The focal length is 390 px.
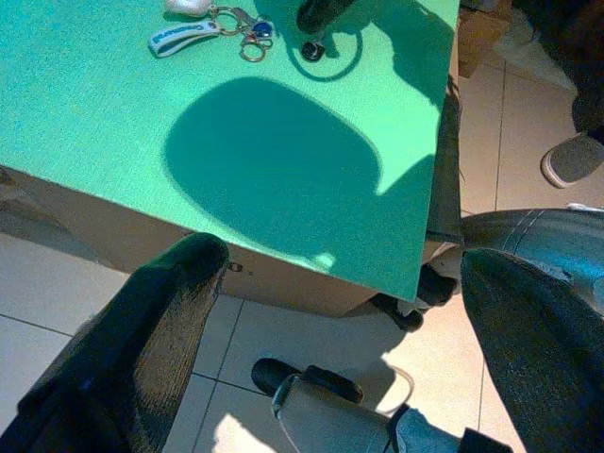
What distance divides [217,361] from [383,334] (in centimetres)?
33.2

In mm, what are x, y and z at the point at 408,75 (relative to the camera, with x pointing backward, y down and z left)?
(-373, -147, -99)

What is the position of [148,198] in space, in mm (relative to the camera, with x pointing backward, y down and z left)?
(-280, -21, 113)

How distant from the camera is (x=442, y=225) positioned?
375 millimetres

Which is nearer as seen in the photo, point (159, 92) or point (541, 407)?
point (541, 407)

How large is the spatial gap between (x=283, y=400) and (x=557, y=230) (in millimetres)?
325

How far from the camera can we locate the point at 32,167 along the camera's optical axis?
10.58 inches

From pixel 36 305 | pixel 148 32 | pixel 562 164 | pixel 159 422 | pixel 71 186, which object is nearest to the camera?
pixel 159 422

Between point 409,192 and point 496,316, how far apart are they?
251 mm

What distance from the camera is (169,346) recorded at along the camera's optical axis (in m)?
0.07

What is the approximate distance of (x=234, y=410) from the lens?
696mm

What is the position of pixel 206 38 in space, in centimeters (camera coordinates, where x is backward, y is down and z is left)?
(-33.6, -16.6, 8.6)

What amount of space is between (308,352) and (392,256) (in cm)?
50.0

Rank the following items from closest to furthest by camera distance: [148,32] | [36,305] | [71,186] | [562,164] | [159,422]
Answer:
1. [159,422]
2. [71,186]
3. [148,32]
4. [36,305]
5. [562,164]

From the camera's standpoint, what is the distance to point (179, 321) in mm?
76

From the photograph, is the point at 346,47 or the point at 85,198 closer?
the point at 85,198

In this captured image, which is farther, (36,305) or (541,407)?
(36,305)

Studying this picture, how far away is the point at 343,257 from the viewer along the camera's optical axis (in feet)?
0.97

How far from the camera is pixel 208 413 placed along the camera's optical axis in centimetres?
69.3

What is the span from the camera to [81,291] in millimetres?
716

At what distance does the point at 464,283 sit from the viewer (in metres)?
0.11

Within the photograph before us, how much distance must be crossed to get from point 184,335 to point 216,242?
2.8cm

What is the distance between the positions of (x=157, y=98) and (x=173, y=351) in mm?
281
